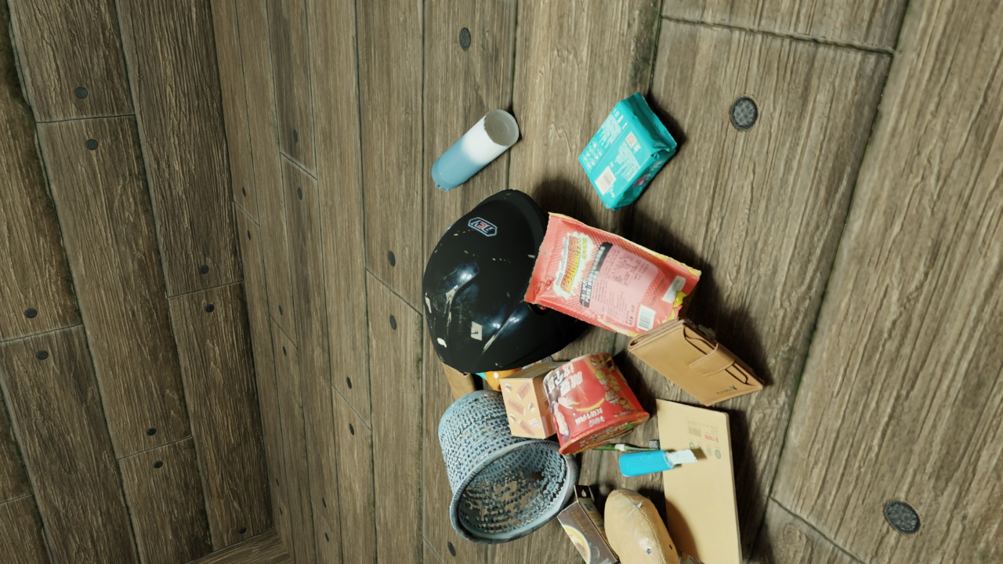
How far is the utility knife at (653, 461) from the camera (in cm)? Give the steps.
Edges: (618, 465), (697, 457)
True size across the view ≈ 10.9 cm
Size in pixels = sqrt((697 - 618)^2 + (465 - 457)^2) = 79 px
Focal length ≈ 720 px
Distance = focal length * true size / size in pixels = 720 * 10.9 / 79 = 99.3 cm
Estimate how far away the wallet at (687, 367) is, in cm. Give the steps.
Edges: (627, 345), (763, 387)
True size across the view ≈ 17.0 cm
Size in pixels = sqrt((763 - 627)^2 + (387 - 345)^2) = 142 px
Distance = focal length * true size / size in pixels = 720 * 17.0 / 142 = 86.2 cm
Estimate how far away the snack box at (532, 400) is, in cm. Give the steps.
Edges: (538, 361), (538, 439)
True size across the view ≈ 12.1 cm
Size in pixels = 439 - 361 = 78 px
Distance = focal length * true size / size in pixels = 720 * 12.1 / 78 = 111.7 cm
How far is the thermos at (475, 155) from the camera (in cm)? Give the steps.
Edges: (434, 184), (514, 118)
True size across the view ≈ 17.4 cm
Size in pixels = sqrt((514 - 434)^2 + (184 - 118)^2) = 104 px
Distance = focal length * true size / size in pixels = 720 * 17.4 / 104 = 120.5 cm
